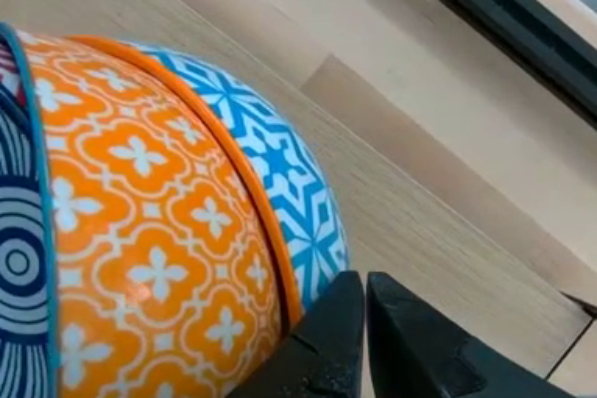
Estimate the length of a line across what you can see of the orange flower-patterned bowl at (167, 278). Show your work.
True size ~ 3.5 cm
Edge pixels: (46, 224), (243, 186)
Size in the image = sqrt((243 - 46)**2 + (224 - 186)**2) = 201 px
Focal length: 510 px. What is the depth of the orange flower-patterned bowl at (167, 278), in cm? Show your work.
Distance from the camera = focal length * true size / size in the image = 510 * 3.5 / 201 = 8.9 cm
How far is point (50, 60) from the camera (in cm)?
9.1
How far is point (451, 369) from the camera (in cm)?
6.7
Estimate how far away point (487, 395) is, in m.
0.060
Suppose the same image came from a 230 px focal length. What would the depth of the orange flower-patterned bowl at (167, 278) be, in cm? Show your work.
Distance from the camera = focal length * true size / size in the image = 230 * 3.5 / 201 = 4.0 cm
